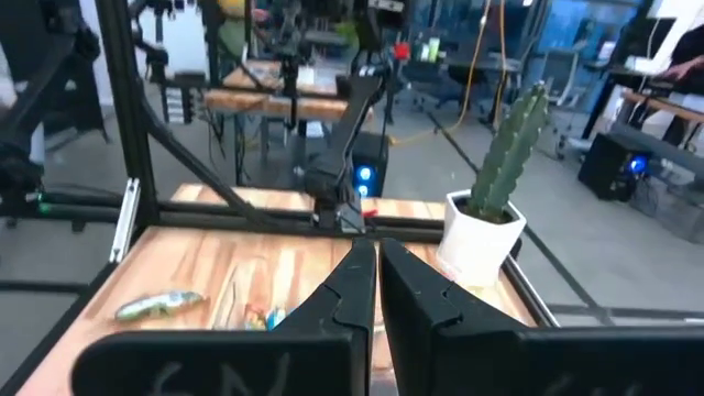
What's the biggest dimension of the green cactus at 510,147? Approx. 0.239 m
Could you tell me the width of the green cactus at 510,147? Approx. 0.062 m
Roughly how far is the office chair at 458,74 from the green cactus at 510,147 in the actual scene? Approx. 4.330 m
